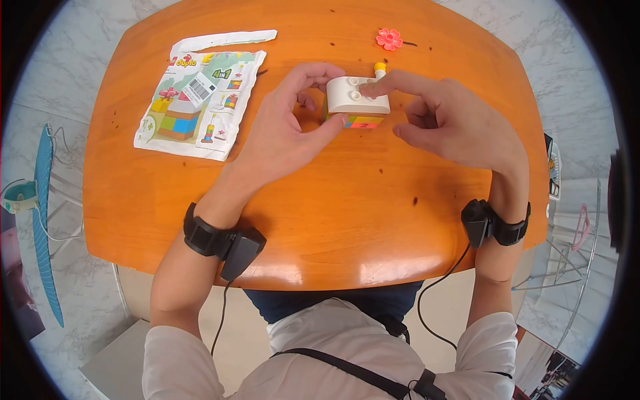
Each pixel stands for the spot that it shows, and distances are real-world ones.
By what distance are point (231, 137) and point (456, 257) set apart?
37.3 centimetres

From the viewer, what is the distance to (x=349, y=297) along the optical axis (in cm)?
41.9

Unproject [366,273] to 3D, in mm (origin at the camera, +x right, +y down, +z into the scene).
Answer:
(74, 95, 255)

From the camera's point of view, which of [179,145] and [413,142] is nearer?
[413,142]

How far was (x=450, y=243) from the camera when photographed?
256 millimetres

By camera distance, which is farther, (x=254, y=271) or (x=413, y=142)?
(x=254, y=271)

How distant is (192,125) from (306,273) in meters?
0.244

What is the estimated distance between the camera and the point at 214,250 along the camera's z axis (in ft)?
0.677

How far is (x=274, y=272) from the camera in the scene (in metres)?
0.252

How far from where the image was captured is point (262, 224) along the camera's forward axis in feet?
0.818

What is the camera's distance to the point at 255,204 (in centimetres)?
24.7

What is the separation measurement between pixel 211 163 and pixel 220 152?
0.027 meters

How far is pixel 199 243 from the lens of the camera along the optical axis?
0.190 m

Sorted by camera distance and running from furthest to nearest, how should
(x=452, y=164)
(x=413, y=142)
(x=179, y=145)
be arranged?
(x=452, y=164) > (x=179, y=145) > (x=413, y=142)

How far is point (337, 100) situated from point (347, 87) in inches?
0.62

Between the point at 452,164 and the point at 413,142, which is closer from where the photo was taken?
the point at 413,142

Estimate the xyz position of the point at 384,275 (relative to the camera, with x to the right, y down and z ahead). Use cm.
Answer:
(10.0, 10.2, 25.5)

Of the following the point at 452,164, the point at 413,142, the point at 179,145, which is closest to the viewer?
the point at 413,142

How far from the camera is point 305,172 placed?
0.248 meters

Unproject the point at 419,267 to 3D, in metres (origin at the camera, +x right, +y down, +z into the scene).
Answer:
(0.157, 0.096, 0.257)

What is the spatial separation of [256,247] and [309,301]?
271 mm

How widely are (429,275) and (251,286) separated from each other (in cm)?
26.0

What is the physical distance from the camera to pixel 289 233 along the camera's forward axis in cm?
25.1
